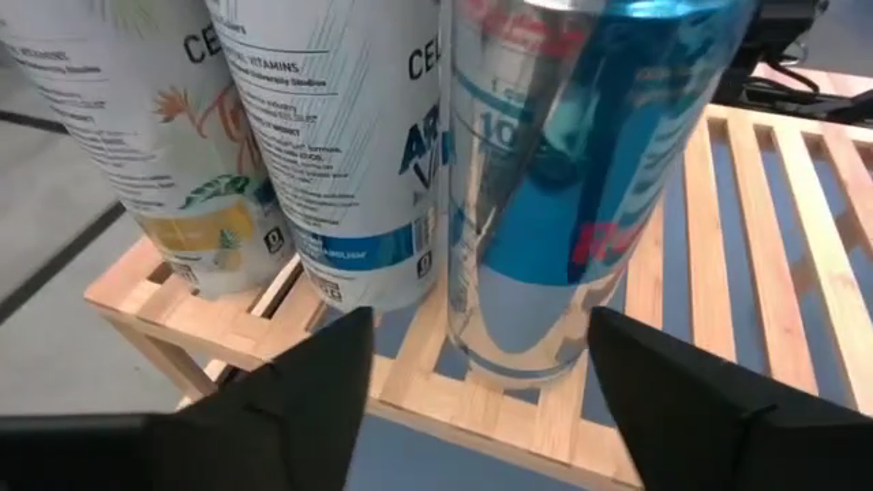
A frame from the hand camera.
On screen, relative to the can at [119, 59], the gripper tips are lower.
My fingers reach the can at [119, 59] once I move 0.09 m left, 0.06 m up and 0.02 m forward.
